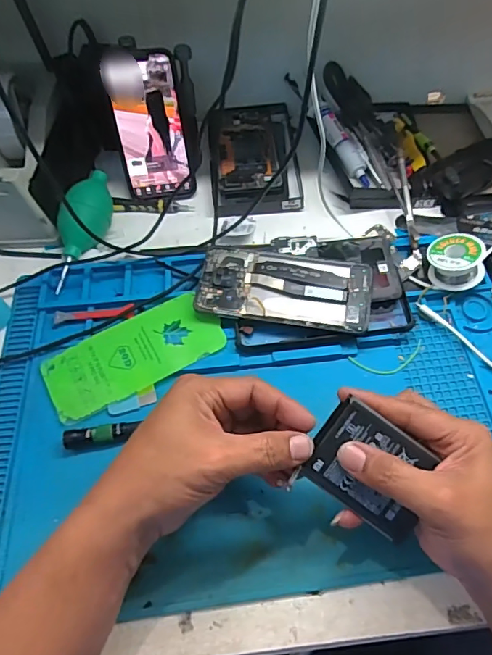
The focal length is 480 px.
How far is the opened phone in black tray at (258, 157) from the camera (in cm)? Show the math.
Opposite edges: (255, 105), (255, 214)
Physical span parallel to the image plane ~ 13.1 cm
Apparent span = 214 - 105 = 109 px
Depth = focal length * physical span / apparent span = 480 * 13.1 / 109 = 57.7 cm
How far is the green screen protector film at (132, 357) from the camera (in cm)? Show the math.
Opposite edges: (49, 398), (219, 319)
Physical span parallel to the image plane ~ 17.2 cm
Apparent span = sqrt((219 - 49)**2 + (398 - 319)**2) = 187 px
Depth = focal length * physical span / apparent span = 480 * 17.2 / 187 = 44.1 cm
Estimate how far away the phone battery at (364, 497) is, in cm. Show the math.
Opposite edges: (313, 448), (418, 520)
Physical span parallel to the image plane ~ 8.7 cm
Apparent span = sqrt((418 - 313)**2 + (520 - 448)**2) = 127 px
Depth = focal length * physical span / apparent span = 480 * 8.7 / 127 = 32.9 cm
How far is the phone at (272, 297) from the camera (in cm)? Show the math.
Opposite edges: (200, 278), (371, 301)
Physical span parallel to the image plane ~ 16.4 cm
Apparent span = sqrt((371 - 200)**2 + (301 - 278)**2) = 173 px
Depth = focal length * physical span / apparent span = 480 * 16.4 / 173 = 45.5 cm
